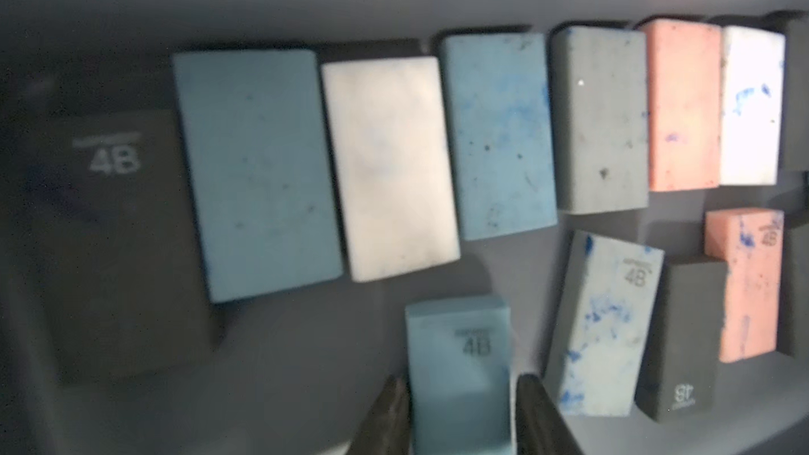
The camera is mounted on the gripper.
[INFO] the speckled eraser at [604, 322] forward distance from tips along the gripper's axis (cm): 1.3
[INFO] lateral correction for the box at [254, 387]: left
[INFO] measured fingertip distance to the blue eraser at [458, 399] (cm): 1.1
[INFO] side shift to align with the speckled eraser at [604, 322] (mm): right 39
